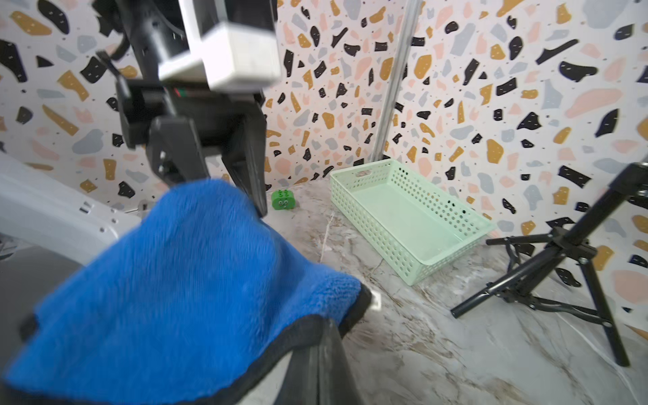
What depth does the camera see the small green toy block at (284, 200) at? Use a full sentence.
The small green toy block at (284, 200) has a depth from the camera of 60.5 cm.
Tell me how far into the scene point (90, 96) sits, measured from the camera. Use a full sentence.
The photo places point (90, 96) at a depth of 44.1 cm.
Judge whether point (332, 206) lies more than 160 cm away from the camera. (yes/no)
no
